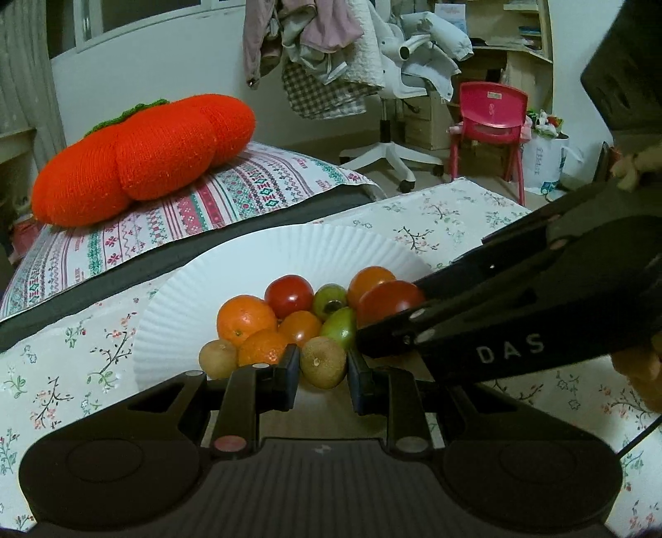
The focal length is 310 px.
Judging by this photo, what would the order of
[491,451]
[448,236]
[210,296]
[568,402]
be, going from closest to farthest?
[491,451] < [568,402] < [210,296] < [448,236]

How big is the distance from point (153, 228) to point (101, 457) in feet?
1.008

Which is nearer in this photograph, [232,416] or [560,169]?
[232,416]

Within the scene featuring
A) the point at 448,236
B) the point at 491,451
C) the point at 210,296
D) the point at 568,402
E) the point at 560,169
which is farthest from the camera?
the point at 560,169

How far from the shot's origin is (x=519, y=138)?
983 millimetres

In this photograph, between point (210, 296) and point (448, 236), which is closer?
point (210, 296)

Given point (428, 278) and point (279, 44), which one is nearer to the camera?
point (428, 278)

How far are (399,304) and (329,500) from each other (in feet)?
0.397

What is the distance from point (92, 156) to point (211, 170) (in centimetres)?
17.0

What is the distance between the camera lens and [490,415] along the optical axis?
2.56 inches

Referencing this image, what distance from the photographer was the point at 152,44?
1.091 meters

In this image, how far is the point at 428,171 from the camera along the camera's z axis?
142.7 cm

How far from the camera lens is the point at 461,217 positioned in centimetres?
36.5

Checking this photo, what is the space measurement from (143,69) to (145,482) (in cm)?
187.4

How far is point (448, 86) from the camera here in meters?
0.979

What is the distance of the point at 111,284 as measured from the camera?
273mm

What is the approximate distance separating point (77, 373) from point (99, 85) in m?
1.750

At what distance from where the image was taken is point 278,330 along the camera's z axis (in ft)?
0.636

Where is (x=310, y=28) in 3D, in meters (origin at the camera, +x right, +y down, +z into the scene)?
(-0.035, -0.779, 0.708)

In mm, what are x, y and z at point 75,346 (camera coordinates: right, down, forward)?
(-232, 60, 216)

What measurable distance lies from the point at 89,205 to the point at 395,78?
1.044m

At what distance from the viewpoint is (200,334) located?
0.689ft

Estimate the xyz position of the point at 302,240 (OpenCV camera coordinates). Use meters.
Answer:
(-0.017, -0.038, 0.271)
